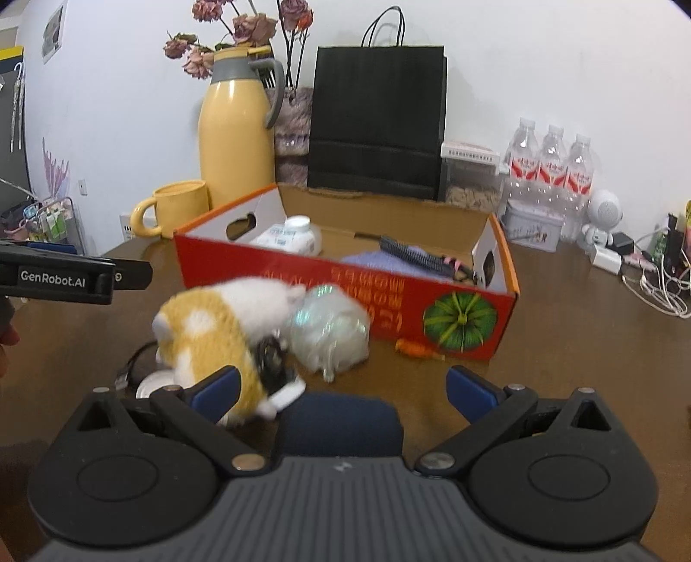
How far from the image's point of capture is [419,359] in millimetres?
255

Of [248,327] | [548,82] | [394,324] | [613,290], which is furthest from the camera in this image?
[548,82]

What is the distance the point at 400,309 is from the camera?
250mm

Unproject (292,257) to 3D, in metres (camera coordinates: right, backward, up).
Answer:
(-0.043, -0.260, 0.028)

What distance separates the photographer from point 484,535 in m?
0.035

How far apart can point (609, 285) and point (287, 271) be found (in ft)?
1.591

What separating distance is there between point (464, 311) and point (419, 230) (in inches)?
8.91

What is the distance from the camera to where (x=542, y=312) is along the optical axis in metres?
0.322

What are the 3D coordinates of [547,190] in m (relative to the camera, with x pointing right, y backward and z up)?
(0.388, -0.509, 0.193)

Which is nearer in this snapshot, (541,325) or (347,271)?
(347,271)

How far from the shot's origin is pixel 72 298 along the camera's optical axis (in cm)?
13.9

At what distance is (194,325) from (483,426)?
0.568 ft

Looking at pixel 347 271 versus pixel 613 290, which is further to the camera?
pixel 613 290

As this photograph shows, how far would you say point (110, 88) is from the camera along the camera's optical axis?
810mm

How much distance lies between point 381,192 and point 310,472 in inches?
21.32

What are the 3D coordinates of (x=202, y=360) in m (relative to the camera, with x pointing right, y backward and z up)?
(-0.082, -0.172, -0.040)

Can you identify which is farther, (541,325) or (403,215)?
(403,215)

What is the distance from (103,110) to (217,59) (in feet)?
3.128

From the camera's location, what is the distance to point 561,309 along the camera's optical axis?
328 millimetres

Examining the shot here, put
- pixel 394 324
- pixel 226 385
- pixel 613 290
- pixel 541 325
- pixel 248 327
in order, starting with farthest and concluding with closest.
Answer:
pixel 613 290 → pixel 541 325 → pixel 394 324 → pixel 248 327 → pixel 226 385

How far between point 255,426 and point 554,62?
0.734m

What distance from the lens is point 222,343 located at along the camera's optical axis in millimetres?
187

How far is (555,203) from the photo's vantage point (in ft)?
1.686
